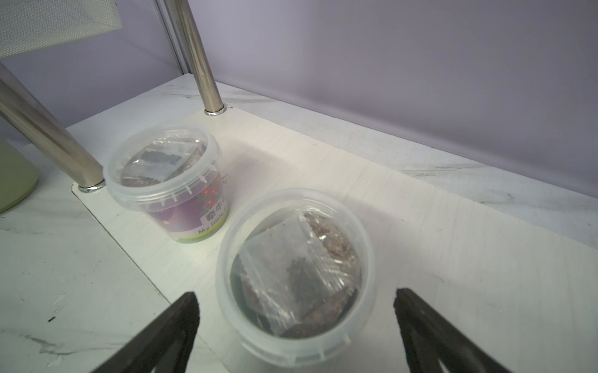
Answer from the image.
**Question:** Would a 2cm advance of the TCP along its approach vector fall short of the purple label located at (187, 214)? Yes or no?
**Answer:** Yes

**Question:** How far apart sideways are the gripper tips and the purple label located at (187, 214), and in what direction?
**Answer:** Something like 0.074m left.

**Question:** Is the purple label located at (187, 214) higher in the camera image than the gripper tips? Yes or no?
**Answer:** Yes.

